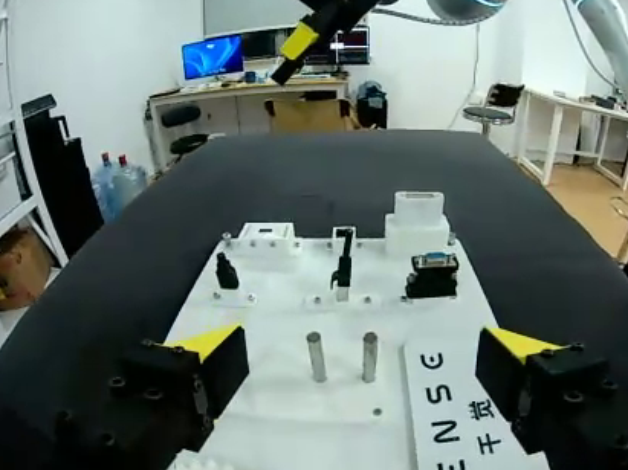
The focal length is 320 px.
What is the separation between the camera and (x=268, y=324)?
236mm

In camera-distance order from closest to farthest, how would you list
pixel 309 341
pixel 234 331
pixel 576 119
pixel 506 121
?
pixel 234 331 → pixel 309 341 → pixel 506 121 → pixel 576 119

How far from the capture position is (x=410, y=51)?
2431mm

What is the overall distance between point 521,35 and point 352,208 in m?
2.732

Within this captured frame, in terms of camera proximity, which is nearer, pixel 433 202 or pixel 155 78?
pixel 433 202

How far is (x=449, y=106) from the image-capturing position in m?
2.579

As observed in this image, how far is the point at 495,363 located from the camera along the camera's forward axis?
0.086 meters

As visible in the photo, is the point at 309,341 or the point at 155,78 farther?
the point at 155,78

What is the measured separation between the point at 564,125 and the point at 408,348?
3.287m

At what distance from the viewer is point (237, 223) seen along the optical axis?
38.9cm

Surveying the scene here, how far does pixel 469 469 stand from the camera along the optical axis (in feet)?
0.395

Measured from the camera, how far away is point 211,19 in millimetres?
2654

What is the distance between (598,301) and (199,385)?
1.043ft

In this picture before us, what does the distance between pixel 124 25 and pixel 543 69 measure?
11.184 ft

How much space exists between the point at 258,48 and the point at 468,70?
1974mm

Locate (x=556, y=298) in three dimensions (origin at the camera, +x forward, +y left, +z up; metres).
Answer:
(0.223, -0.212, -0.062)

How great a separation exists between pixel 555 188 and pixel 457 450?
277.6cm

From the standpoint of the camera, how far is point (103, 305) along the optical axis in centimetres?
26.4

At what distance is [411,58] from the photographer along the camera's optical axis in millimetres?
2461

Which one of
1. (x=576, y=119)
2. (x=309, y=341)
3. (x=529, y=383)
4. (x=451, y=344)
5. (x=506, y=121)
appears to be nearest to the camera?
(x=529, y=383)

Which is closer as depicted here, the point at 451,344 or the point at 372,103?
the point at 451,344

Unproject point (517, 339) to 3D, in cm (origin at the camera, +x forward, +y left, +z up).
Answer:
(8.5, -6.4, -3.5)

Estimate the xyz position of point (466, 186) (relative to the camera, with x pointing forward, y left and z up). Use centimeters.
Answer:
(43.6, -22.5, 7.0)
